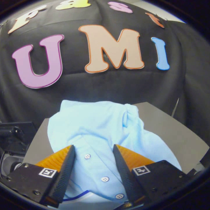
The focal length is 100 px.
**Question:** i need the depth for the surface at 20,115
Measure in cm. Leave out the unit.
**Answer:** 40.0

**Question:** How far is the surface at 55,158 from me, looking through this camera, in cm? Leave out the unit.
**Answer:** 9.0

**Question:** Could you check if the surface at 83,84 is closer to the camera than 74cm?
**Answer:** Yes.

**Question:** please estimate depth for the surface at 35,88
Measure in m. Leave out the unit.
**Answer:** 0.382

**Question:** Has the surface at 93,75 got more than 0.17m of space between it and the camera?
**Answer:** Yes.

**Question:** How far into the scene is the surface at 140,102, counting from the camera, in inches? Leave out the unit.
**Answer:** 22.1

